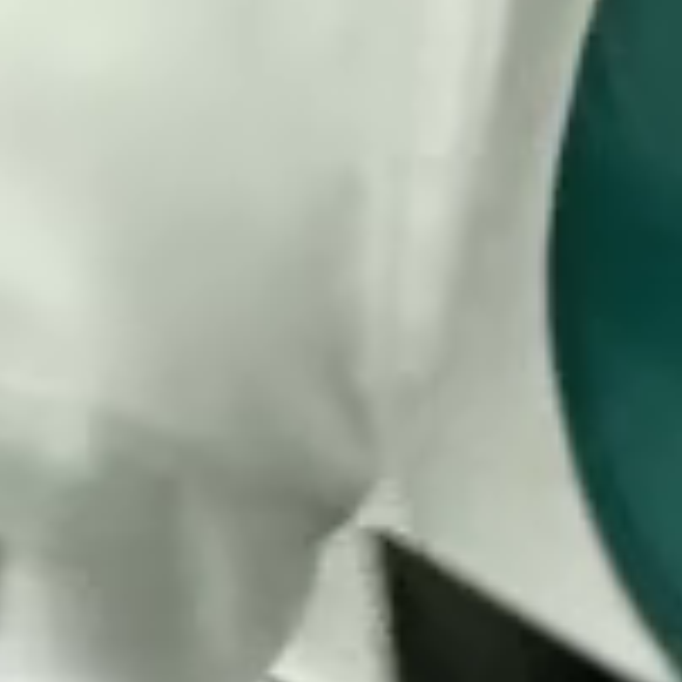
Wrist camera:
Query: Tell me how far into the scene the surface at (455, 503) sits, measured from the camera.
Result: 20.5 cm.
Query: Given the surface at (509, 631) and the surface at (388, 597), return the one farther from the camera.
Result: The surface at (388, 597).
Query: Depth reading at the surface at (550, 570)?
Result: 21.0 cm.
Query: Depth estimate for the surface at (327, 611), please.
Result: 21.1 cm.
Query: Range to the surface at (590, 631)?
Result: 21.3 cm.
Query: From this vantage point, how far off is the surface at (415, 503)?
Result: 20.5 cm.
